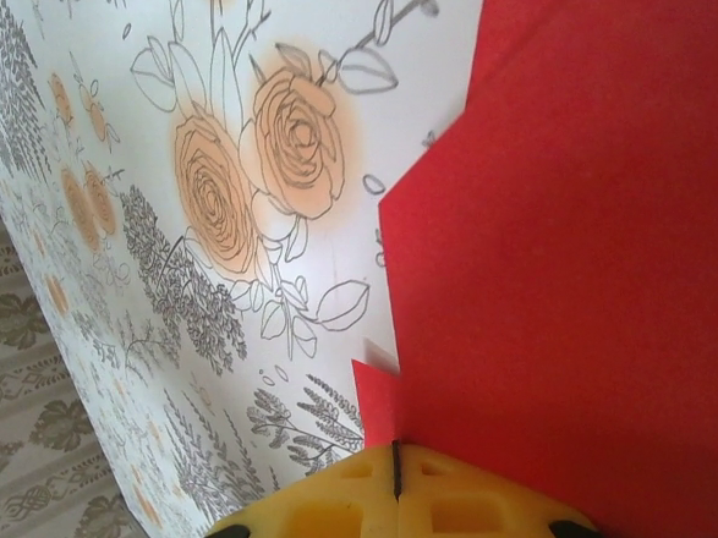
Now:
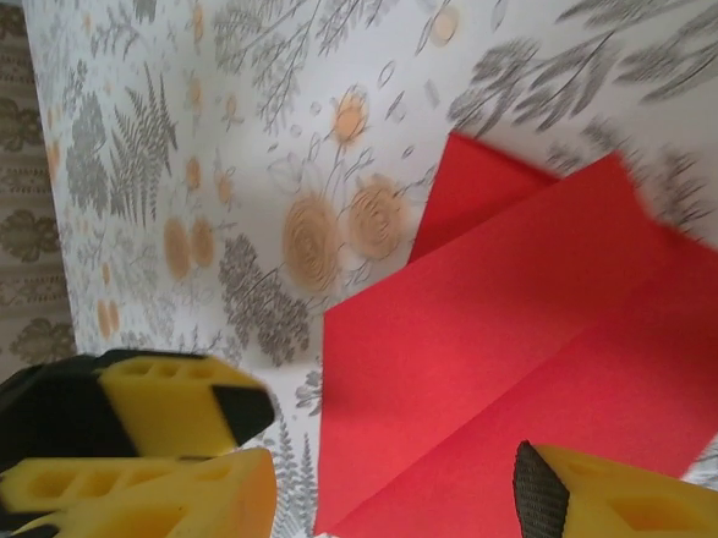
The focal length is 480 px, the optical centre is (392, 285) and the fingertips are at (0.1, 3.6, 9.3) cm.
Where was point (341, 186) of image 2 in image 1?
[231, 80]
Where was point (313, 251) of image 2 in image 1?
[219, 207]
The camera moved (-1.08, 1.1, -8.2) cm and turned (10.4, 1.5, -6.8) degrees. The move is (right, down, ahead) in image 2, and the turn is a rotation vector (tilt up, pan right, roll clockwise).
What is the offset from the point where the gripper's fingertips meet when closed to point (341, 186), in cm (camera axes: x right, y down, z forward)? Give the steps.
Match in image 1: (231, 80)
Lens distortion: small
Corrected for the turn = (231, 80) rotated by (-10.4, -1.5, 6.8) degrees = (246, 158)
Shift in x = 246 - 341 = -95 px
Pixels from centre = 246 - 392 = -146 px
Depth = (focal length * move right - pixels from centre * move ahead) / shift = (480 * (-1.08) - (-146) * (-8.2)) / (-95) = (-518.4 - 1197.2) / (-95) = -1715.6 / (-95) = 18.1 cm
Right of the camera = (x - centre x) * depth / focal length = (341 - 392) * 18.1 / 480 = -1.9 cm
Down from the camera = (y - centre y) * depth / focal length = (186 - 285) * 18.1 / 480 = -3.7 cm
From the fingertips = (right, down, depth) - fingertips = (-1.9, -3.7, 18.1) - (0.1, 3.6, 9.3) = (-2.0, -7.3, 8.8) cm
Between the fingers? no
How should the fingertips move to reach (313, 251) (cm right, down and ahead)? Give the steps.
Match in image 1: (219, 207)
Lens distortion: small
Corrected for the turn = (219, 207) rotated by (-10.4, -1.5, 6.8) degrees = (213, 274)
Shift in x = 213 - 313 = -100 px
Pixels from centre = 213 - 392 = -179 px
Depth = (focal length * move right - pixels from centre * move ahead) / shift = (480 * (-1.08) - (-179) * (-8.2)) / (-100) = (-518.4 - 1467.8) / (-100) = -1986.2 / (-100) = 19.9 cm
Right of the camera = (x - centre x) * depth / focal length = (313 - 392) * 19.9 / 480 = -3.3 cm
Down from the camera = (y - centre y) * depth / focal length = (251 - 285) * 19.9 / 480 = -1.4 cm
From the fingertips = (right, down, depth) - fingertips = (-3.3, -1.4, 19.9) - (0.1, 3.6, 9.3) = (-3.4, -5.0, 10.6) cm
Between the fingers? no
